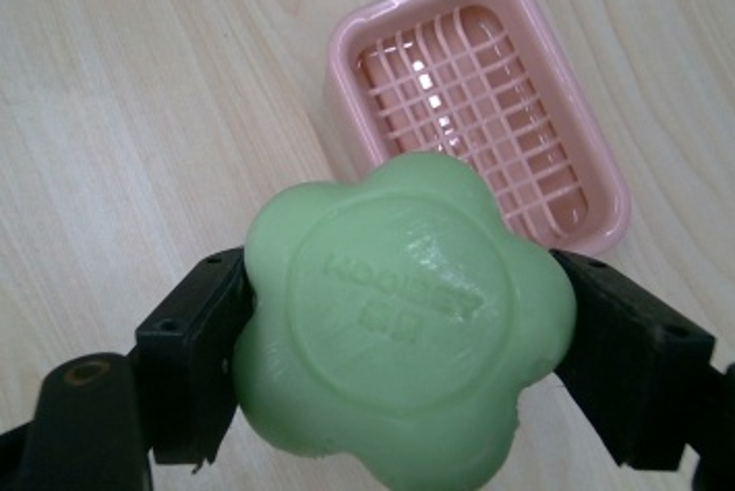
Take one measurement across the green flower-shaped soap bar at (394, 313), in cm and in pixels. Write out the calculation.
Real size ≈ 5.5 cm
Edge pixels: (247, 261), (552, 369)
Size in pixels = √((552 − 247)² + (369 − 261)²) = 324 px
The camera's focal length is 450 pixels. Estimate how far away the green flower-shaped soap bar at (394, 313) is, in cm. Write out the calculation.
Distance from the camera = focal length × real size / size in pixels = 450 × 5.5 / 324 = 7.6 cm
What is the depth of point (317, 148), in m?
0.20
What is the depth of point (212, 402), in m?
0.07
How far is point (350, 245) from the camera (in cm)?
7.3
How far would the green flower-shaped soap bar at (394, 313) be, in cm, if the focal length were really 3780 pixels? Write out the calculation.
Distance from the camera = focal length × real size / size in pixels = 3780 × 5.5 / 324 = 64.2 cm
